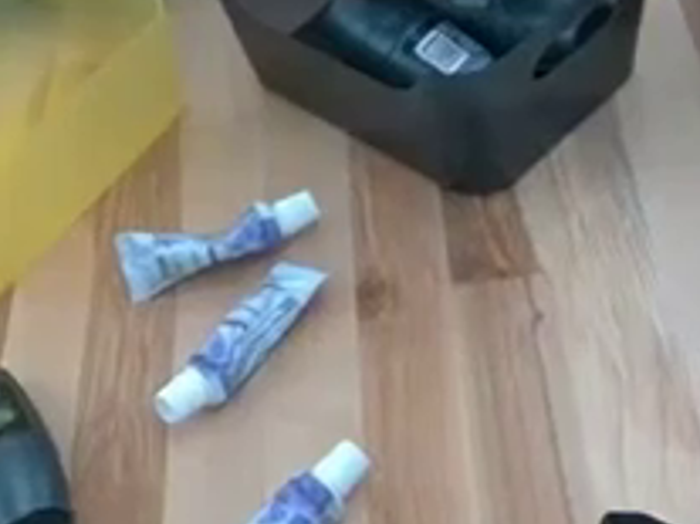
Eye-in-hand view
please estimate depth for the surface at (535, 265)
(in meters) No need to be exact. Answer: 0.51
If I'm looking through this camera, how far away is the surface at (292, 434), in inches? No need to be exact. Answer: 19
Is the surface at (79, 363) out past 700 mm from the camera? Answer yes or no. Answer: no
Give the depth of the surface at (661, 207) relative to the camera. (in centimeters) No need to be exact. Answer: 51
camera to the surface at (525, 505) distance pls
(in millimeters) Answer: 430
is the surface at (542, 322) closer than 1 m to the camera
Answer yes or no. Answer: yes
